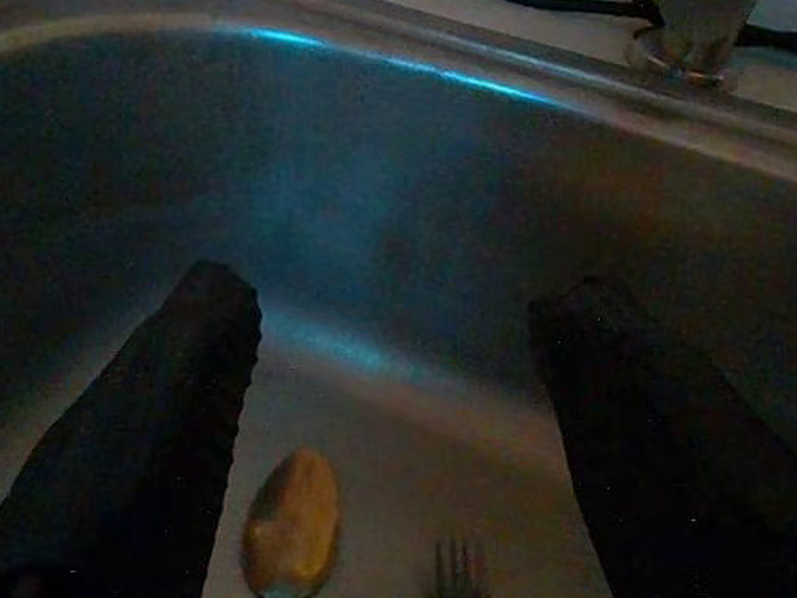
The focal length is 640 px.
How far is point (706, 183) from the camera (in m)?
0.237
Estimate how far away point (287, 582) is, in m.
0.265
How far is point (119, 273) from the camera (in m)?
0.303
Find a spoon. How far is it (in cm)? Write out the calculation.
Pixel: (291, 537)
Endpoints: (241, 540), (337, 548)
Apparent span = sqrt((337 - 241)**2 + (548 - 540)**2) = 96 px
Physical span ~ 4.2 cm
Depth = focal length * physical span / apparent span = 640 * 4.2 / 96 = 28.0 cm
